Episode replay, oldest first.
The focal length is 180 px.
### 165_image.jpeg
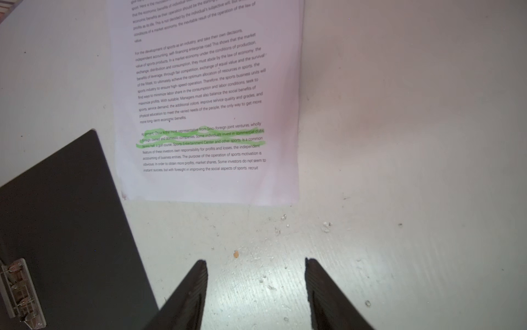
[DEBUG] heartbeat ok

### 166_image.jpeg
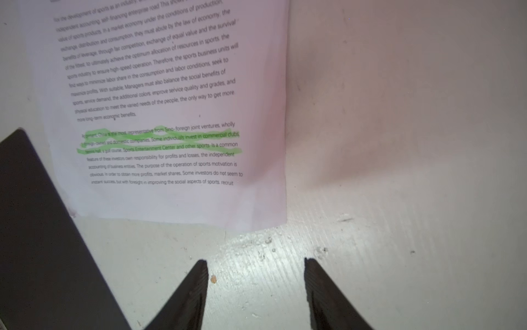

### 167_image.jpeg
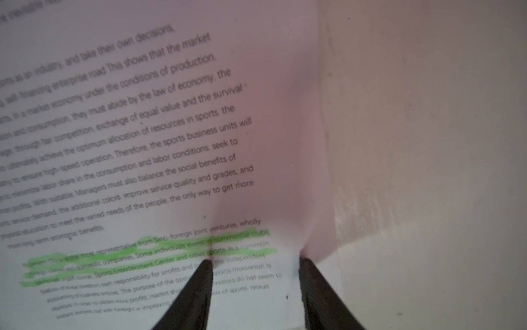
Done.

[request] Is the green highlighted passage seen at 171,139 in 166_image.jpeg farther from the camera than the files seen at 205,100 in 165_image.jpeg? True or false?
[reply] false
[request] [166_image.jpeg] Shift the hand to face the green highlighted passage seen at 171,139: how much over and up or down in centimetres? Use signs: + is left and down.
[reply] (+6.2, -3.9)
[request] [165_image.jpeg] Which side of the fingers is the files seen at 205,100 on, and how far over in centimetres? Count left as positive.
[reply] +4.7
